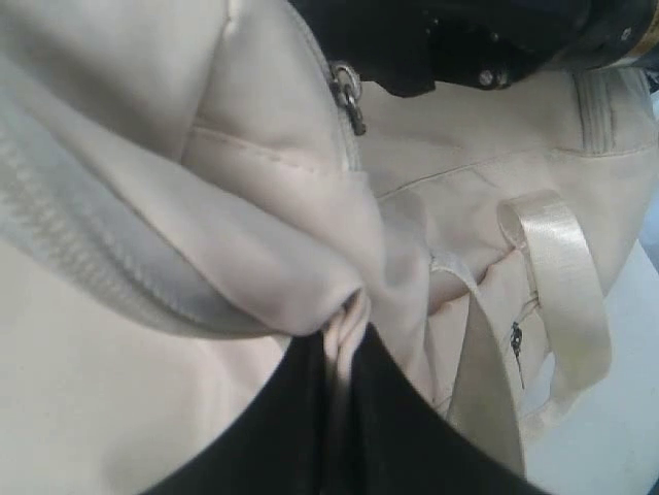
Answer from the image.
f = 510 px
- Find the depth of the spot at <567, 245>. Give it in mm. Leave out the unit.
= 295
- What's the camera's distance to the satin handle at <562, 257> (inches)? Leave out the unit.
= 12
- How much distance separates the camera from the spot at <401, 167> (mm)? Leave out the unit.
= 282
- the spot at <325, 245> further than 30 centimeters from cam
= No.
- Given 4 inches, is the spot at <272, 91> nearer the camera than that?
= No.
